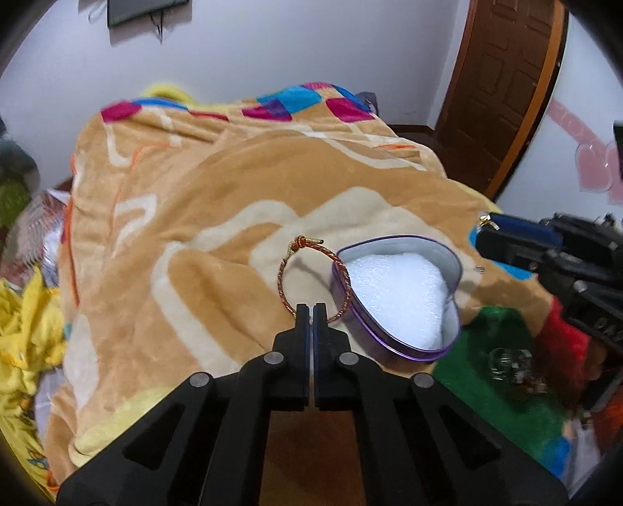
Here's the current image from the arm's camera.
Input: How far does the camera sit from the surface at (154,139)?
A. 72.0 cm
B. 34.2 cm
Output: B
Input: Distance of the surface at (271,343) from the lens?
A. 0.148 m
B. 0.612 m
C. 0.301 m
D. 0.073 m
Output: A
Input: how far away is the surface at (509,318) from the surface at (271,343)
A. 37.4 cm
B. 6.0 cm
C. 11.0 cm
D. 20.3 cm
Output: D
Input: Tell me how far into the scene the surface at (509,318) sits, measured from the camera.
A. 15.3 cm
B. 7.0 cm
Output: A
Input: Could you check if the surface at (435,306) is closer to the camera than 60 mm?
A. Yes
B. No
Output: B
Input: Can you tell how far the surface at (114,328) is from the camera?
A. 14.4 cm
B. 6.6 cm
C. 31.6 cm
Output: A
